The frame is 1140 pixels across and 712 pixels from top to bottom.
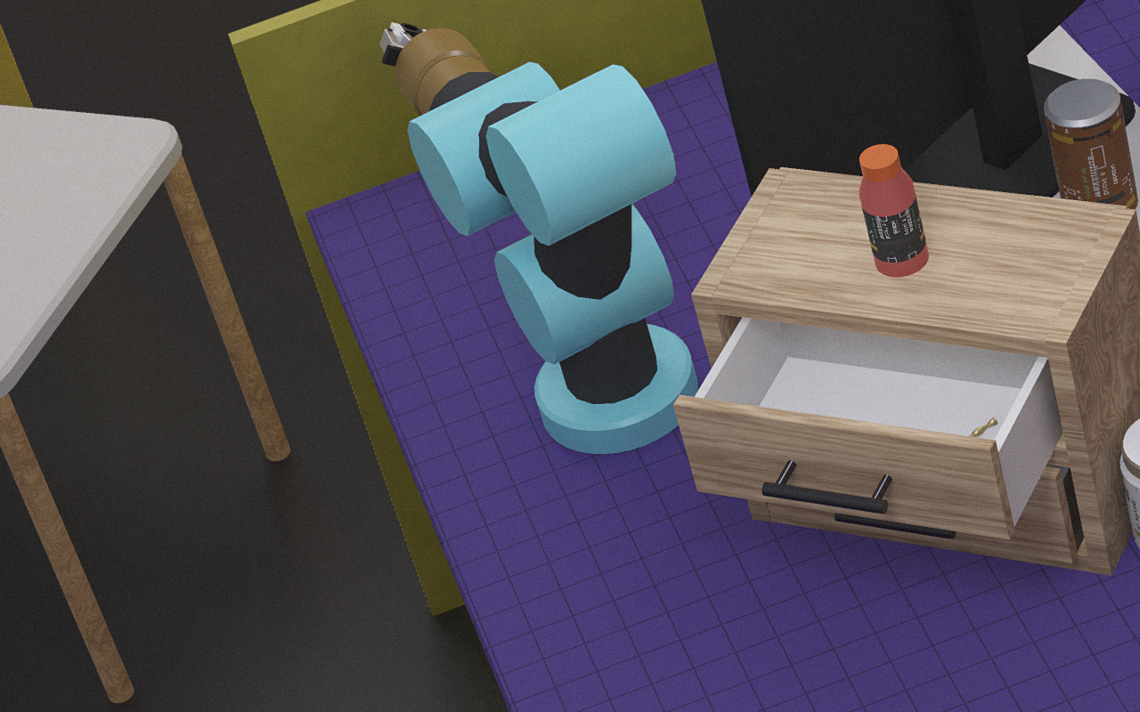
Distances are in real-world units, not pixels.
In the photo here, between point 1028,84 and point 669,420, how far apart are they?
461mm

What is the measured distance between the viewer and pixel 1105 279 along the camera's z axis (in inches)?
120.80

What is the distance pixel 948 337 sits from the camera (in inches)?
120.52

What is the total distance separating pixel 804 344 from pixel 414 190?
0.647 meters

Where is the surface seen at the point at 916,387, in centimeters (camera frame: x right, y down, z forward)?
(27.6, 2.5, 318.1)

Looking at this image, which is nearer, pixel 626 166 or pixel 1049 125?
pixel 626 166

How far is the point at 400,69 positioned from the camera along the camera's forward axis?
135.41 inches

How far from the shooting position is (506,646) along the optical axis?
3262 mm

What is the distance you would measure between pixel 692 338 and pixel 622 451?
15.2 centimetres

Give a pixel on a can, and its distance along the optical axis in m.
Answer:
(1090, 143), 3.422 m

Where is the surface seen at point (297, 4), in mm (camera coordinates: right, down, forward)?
(-352, -455, 5173)

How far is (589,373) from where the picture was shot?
338.9 cm

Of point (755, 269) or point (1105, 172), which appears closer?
point (755, 269)

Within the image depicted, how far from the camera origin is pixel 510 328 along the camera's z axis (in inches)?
140.61

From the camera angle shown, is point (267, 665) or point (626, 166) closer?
point (626, 166)

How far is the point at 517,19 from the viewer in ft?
12.552

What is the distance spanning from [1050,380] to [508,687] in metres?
0.511

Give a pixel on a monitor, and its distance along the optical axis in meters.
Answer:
(893,86), 3.446 meters

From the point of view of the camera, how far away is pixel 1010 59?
3515 mm
